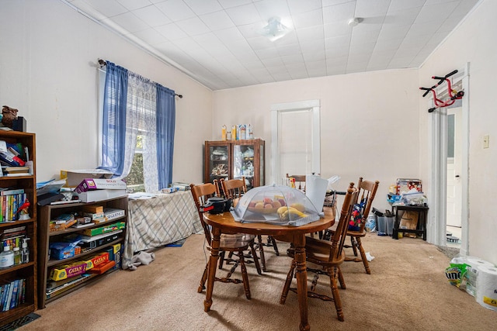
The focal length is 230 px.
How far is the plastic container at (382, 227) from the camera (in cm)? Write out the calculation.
Edge pixels: (381, 216), (382, 235)
Actual span ≈ 28.9 cm
Span in pixels = √((382 - 381)² + (235 - 216)²) = 19 px
Distance = focal length · actual span / span in pixels = 230 · 28.9 / 19 = 349.8 cm
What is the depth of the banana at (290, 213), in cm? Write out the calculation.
Edge pixels: (277, 213), (306, 214)
Actual span ≈ 18.5 cm
Span in pixels = √((306 - 277)² + (214 - 213)²) = 29 px
Distance = focal length · actual span / span in pixels = 230 · 18.5 / 29 = 146.7 cm
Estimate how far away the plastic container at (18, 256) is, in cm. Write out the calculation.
Edge pixels: (18, 249), (18, 264)
Actual span ≈ 10.4 cm
Span in pixels = 264 - 249 = 15 px
Distance = focal length · actual span / span in pixels = 230 · 10.4 / 15 = 159.5 cm
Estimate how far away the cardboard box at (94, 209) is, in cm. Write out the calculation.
Edge pixels: (82, 209), (103, 208)
Actual span ≈ 19.7 cm
Span in pixels = √((103 - 82)² + (209 - 208)²) = 21 px
Distance = focal length · actual span / span in pixels = 230 · 19.7 / 21 = 215.8 cm
